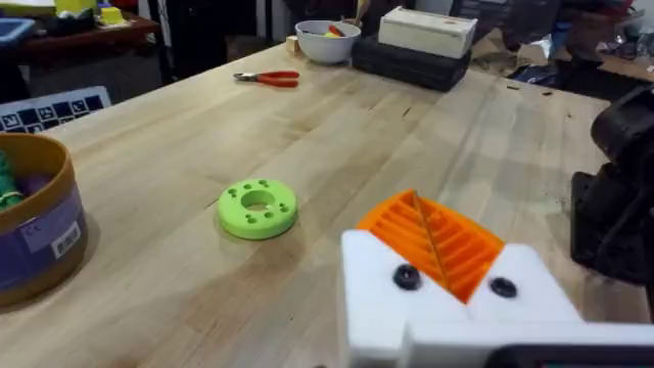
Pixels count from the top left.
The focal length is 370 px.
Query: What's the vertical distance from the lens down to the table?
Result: It's 28.5 cm up.
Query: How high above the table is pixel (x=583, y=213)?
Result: Its height is 1.5 cm.
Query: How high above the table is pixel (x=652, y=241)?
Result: Its height is 1.6 cm.
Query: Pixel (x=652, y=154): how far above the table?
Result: Its height is 12.7 cm.
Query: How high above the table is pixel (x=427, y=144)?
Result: It's 0.0 cm up.
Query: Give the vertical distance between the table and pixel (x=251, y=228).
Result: It's 1.8 cm up.
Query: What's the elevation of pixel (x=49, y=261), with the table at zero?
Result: Its height is 3.6 cm.
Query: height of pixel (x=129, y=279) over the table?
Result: It's 0.0 cm up.
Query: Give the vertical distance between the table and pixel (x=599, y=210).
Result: Its height is 3.0 cm.
